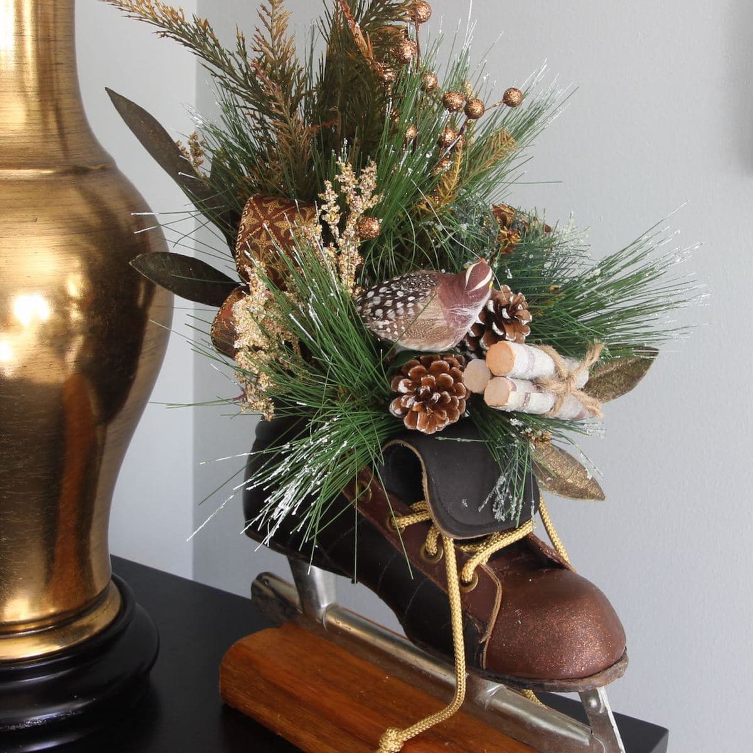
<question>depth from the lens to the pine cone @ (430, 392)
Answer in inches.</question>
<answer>33.0 in</answer>
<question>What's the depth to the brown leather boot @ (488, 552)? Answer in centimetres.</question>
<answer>88.9 cm</answer>
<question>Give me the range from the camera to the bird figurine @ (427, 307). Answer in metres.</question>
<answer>0.829 m</answer>
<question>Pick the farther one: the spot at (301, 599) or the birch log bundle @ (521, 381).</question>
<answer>the spot at (301, 599)</answer>
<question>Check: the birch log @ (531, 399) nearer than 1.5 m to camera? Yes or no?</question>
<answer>yes</answer>
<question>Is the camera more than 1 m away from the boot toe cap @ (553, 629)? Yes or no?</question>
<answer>no</answer>
